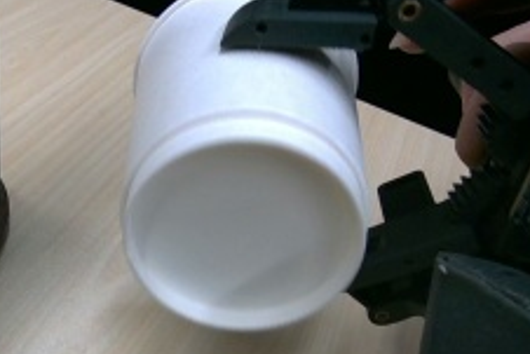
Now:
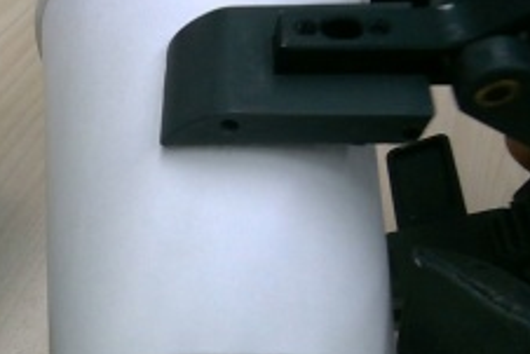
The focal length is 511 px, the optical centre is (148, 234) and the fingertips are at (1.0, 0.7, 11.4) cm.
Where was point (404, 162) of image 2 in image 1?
[391, 191]
